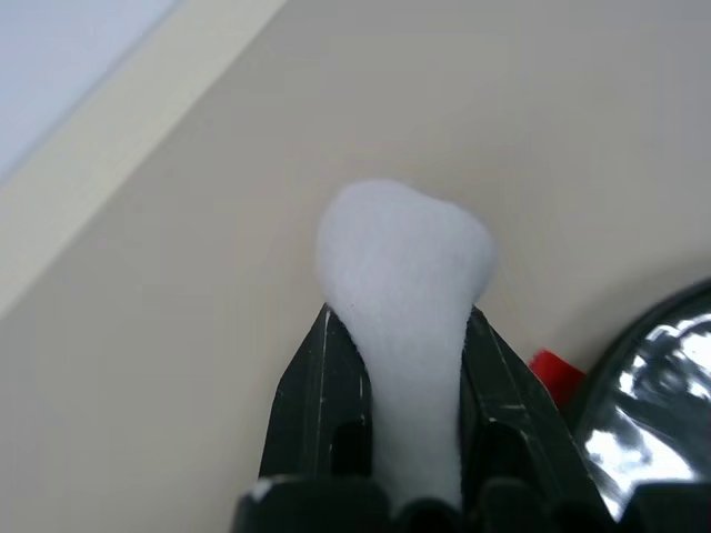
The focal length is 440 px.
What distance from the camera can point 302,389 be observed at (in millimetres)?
65

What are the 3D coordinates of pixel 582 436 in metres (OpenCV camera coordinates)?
(0.061, 0.045, 0.118)

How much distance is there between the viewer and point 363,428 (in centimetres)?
6.0

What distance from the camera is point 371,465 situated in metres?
0.066

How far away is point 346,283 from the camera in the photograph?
0.250 ft

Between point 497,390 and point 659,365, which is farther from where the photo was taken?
point 659,365

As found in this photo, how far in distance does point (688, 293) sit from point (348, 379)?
11.0 cm

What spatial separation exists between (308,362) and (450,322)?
0.024m

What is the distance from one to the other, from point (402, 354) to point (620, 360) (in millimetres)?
85

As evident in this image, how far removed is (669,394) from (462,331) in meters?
0.083

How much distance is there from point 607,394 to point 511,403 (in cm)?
7.4

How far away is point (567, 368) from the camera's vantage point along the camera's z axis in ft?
0.431

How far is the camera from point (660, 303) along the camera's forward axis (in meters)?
0.124

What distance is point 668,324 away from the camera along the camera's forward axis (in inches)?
4.71

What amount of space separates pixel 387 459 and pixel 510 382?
0.072 ft

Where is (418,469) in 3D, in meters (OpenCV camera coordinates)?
(0.009, 0.030, 0.066)

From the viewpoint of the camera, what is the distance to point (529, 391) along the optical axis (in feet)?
0.216

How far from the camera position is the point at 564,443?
60 mm

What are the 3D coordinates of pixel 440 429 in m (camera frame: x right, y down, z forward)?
(0.013, 0.024, 0.066)

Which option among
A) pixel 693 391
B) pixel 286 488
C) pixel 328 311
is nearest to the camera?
pixel 286 488

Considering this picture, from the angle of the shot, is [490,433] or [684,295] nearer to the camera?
[490,433]

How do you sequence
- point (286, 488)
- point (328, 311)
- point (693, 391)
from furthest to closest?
point (693, 391) → point (328, 311) → point (286, 488)
